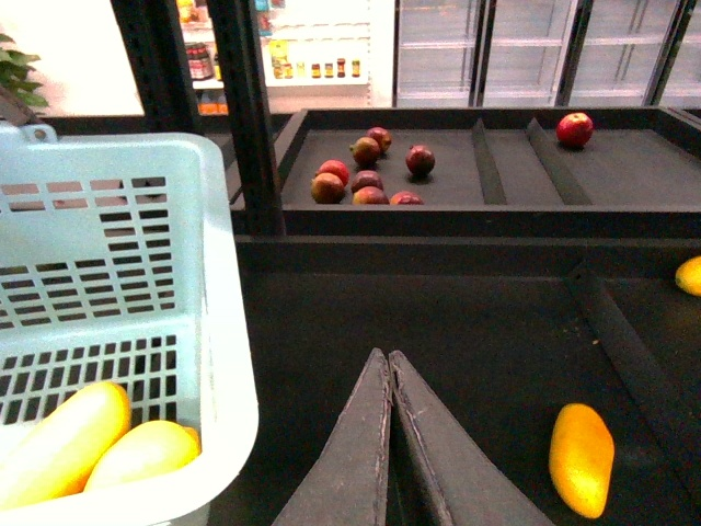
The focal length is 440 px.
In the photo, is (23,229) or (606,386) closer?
(23,229)

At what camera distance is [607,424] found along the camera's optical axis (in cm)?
52.7

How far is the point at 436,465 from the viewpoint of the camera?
66 millimetres

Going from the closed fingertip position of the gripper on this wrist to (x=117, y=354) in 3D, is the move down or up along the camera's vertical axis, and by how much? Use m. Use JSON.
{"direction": "down", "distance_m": 0.058}

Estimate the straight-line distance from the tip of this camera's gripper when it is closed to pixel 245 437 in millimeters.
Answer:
97

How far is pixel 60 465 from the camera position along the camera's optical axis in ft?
0.951

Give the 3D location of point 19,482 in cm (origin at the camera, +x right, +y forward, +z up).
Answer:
(-20.9, 27.2, -13.5)

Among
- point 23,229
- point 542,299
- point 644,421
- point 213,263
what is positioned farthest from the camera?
point 542,299

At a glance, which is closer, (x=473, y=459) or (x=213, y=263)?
(x=473, y=459)

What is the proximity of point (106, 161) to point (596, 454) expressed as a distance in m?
0.537

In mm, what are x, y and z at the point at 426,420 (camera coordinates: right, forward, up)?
(13, 75, -26)

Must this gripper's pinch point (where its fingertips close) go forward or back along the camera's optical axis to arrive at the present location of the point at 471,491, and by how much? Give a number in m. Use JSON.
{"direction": "back", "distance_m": 0.039}

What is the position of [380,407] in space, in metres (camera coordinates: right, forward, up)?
(0.005, 0.078, -0.025)

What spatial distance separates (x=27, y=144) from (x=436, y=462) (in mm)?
377

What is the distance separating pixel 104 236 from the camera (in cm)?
36.0

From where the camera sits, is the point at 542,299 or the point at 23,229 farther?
the point at 542,299

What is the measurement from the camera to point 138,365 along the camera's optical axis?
1.348ft

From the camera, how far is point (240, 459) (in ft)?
0.537

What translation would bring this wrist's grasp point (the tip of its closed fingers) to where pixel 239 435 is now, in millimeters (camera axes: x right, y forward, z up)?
(-52, 72, -44)

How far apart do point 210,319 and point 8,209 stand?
22.9 cm

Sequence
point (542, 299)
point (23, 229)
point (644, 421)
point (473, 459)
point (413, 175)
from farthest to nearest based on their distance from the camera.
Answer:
1. point (413, 175)
2. point (542, 299)
3. point (644, 421)
4. point (23, 229)
5. point (473, 459)

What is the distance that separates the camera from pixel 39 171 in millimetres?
324

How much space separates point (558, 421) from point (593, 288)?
11.63 inches

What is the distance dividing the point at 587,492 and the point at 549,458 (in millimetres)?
54

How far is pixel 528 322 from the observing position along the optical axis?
688 mm

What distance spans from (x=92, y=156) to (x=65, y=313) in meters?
0.160

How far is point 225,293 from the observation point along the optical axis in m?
0.233
